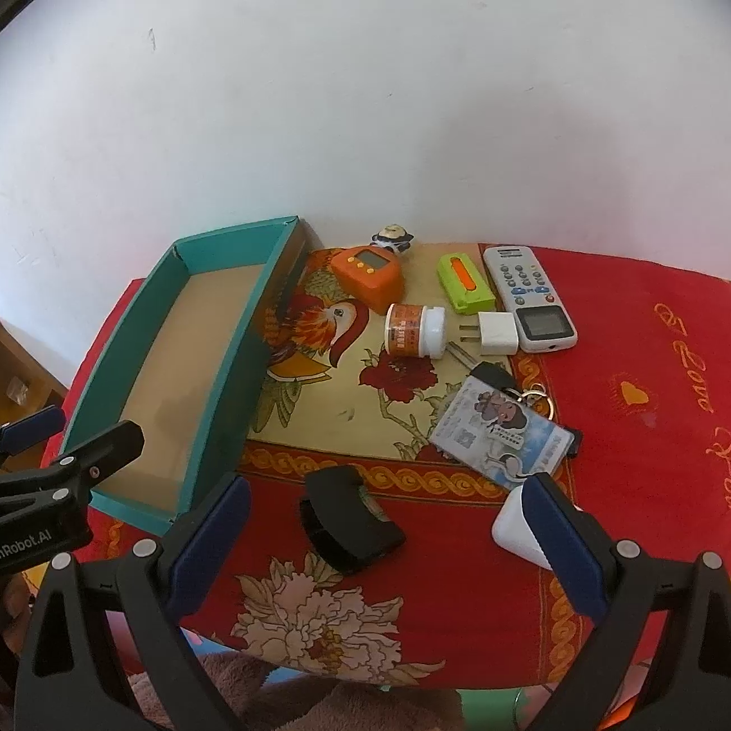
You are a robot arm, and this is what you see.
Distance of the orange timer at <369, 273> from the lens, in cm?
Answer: about 28.4 cm
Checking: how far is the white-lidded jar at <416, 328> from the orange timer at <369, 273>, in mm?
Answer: about 73 mm
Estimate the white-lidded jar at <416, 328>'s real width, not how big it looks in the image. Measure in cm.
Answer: about 4.3 cm
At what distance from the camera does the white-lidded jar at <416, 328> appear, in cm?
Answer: about 24.8 cm
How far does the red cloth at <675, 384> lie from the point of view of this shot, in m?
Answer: about 0.229 m
